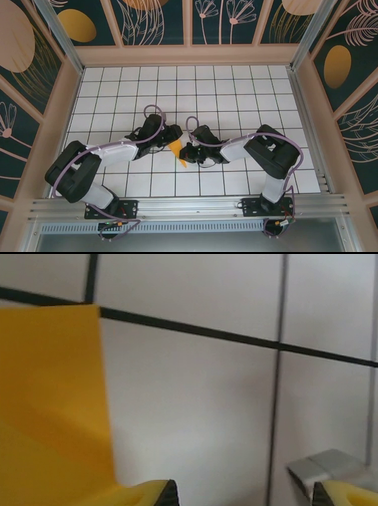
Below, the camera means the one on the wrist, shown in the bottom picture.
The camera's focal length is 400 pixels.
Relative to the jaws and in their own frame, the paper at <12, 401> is 7 centimetres left, 1 centimetre up and 3 centimetres forward.
